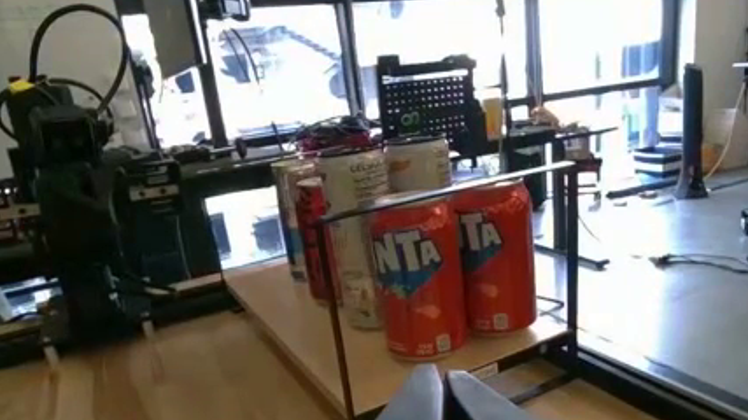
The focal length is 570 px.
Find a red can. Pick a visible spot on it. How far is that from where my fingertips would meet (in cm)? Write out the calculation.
Where the fingertips would meet: at (454, 390), depth: about 10.9 cm
Red can: at (414, 230), depth: about 39.7 cm
Ahead = object depth - fingertip depth = 39.7 - 10.9 = 28.8 cm
Right of the fingertips: about 0.0 cm
Down from the fingertips: about -6.3 cm
Total distance = sqrt(ahead^2 + right^2 + down^2) = sqrt(28.8^2 + 0.0^2 + (-6.3)^2) = 29.5 cm
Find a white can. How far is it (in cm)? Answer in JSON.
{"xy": [351, 168], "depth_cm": 46.1}
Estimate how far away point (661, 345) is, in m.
2.306
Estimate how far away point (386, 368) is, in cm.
43.5
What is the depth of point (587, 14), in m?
4.435
